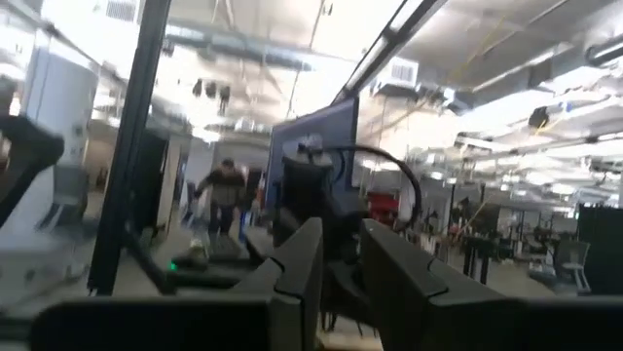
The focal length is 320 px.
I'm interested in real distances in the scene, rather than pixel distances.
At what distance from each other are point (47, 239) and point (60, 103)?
1527mm

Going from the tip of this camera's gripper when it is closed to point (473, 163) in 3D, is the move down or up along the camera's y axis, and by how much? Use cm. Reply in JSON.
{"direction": "up", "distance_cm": 24.7}

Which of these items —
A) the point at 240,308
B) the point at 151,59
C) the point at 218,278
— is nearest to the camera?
the point at 240,308

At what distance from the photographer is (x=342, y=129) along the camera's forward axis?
102.5cm

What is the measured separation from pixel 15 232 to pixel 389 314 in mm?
4585

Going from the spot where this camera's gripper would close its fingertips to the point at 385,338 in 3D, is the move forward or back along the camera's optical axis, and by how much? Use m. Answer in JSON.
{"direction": "back", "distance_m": 0.028}

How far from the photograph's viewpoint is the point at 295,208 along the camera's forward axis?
412mm

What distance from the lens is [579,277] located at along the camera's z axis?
4.539 meters

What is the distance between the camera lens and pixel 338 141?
1.034 m

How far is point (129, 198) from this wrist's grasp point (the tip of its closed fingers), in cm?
65.6

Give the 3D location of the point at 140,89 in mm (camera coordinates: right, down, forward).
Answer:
(-336, -173, 614)

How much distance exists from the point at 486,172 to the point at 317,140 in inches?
192.22

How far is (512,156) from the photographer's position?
16.715 ft

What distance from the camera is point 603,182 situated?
4921mm

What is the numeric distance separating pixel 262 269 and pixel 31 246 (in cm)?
453.6

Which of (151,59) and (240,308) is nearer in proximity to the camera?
(240,308)

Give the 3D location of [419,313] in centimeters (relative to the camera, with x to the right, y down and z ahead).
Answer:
(2.1, 2.7, 6.1)

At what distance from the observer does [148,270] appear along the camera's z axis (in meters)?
0.670

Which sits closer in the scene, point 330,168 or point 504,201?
point 330,168

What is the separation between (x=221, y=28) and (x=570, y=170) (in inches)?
218.48

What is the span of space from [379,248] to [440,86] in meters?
4.498

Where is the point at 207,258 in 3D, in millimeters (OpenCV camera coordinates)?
(-381, 299, 1152)

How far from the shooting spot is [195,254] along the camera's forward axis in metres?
1.168

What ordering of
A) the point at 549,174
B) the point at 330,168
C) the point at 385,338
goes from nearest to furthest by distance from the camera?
1. the point at 385,338
2. the point at 330,168
3. the point at 549,174

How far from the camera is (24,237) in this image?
336.2 centimetres

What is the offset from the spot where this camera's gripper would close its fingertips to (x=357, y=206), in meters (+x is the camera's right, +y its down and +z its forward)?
(0.043, 0.015, 0.258)

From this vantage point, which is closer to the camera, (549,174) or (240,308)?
(240,308)
